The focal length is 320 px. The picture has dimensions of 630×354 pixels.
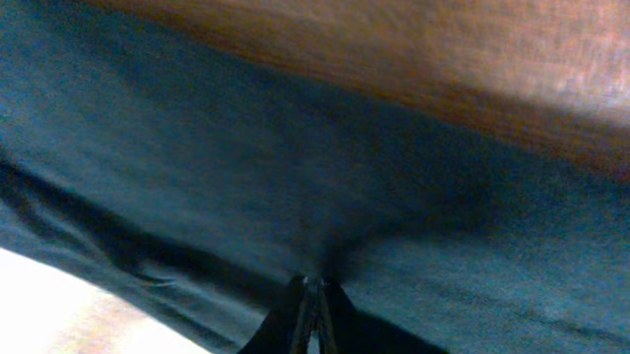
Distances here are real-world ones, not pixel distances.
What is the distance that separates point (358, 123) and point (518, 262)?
2.22 inches

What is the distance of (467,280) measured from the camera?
0.09m

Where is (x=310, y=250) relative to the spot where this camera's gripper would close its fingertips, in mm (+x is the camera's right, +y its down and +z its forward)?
(0, -10, 14)

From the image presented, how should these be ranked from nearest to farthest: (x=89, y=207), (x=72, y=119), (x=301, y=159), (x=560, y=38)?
1. (x=560, y=38)
2. (x=301, y=159)
3. (x=72, y=119)
4. (x=89, y=207)

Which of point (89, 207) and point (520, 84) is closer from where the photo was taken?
point (520, 84)

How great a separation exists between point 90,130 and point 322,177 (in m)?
0.09

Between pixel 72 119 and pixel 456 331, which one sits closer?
pixel 456 331

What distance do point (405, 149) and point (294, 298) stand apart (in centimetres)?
4.7

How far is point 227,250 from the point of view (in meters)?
0.12

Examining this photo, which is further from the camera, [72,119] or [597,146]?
[72,119]

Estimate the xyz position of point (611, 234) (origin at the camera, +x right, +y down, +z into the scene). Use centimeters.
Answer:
(7.0, 1.4, 7.4)

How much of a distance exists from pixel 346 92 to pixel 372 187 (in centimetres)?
2.8

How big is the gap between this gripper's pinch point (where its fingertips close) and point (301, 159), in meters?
0.04

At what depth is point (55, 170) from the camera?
13.7cm

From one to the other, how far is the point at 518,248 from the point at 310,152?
0.06 metres

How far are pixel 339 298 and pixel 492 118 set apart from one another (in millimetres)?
57

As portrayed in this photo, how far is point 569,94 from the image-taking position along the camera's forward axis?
0.07 m

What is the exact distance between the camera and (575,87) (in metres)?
0.07

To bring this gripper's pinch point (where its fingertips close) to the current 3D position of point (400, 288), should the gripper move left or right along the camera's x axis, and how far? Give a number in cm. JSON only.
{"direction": "right", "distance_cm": 2.8}

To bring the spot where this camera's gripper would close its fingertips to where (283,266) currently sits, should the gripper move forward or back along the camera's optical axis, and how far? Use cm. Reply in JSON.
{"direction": "forward", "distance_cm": 2.1}

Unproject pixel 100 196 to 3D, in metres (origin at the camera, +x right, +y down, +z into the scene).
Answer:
(-0.091, 0.009, 0.136)

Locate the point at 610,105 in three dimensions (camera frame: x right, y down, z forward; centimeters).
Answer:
(6.4, -1.5, 6.8)

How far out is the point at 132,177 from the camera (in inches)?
4.92

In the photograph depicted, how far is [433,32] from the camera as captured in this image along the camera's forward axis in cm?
7.5

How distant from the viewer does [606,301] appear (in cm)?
8.0

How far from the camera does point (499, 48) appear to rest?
72 mm

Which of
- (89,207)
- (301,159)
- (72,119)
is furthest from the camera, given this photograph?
(89,207)
